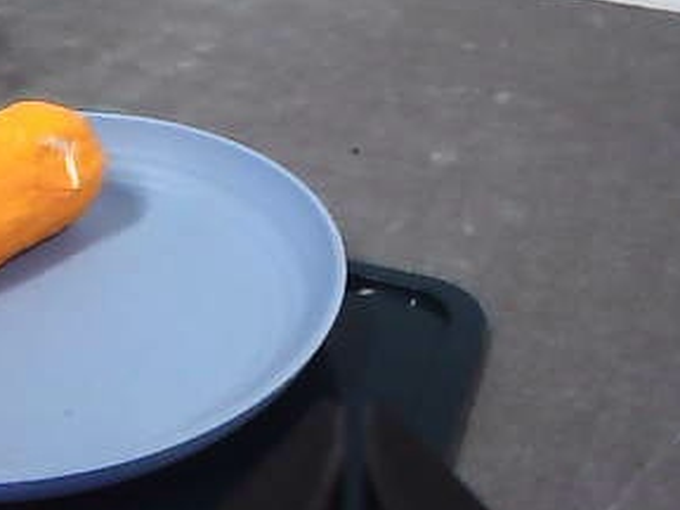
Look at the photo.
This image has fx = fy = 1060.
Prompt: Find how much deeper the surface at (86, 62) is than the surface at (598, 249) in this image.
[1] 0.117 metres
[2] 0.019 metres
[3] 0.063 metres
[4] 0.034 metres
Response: [1] 0.117 metres

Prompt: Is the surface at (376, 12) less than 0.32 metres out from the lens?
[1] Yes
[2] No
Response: [2] No

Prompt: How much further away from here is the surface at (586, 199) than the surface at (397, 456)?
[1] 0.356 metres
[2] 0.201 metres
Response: [1] 0.356 metres

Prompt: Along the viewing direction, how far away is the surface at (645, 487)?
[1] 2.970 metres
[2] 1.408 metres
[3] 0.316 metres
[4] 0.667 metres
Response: [3] 0.316 metres

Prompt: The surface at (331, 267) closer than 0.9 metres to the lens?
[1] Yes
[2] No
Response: [1] Yes

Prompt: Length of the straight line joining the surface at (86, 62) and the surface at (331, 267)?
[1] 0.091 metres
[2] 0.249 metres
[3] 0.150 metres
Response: [2] 0.249 metres

